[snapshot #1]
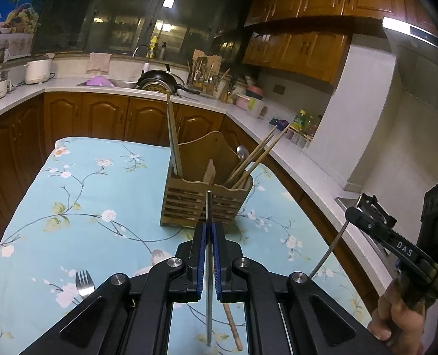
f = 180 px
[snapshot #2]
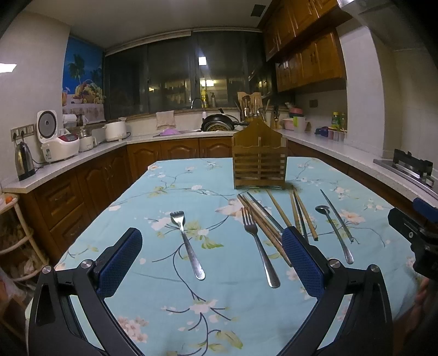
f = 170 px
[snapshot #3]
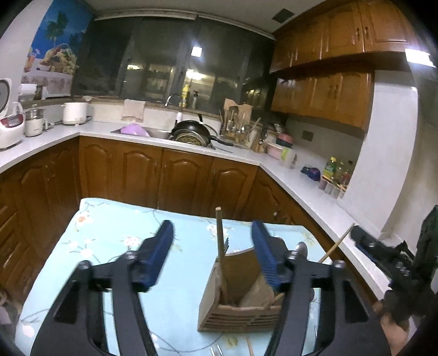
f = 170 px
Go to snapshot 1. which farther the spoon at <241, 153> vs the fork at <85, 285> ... The spoon
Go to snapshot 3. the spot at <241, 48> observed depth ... 57.9 inches
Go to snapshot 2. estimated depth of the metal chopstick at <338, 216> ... 10.8 inches
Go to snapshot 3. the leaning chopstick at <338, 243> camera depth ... 6.9 inches
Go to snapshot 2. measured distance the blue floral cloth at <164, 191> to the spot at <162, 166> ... 10.5 inches
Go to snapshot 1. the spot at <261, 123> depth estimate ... 54.3 inches
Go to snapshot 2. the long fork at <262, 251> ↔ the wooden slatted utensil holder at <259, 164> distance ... 9.7 inches
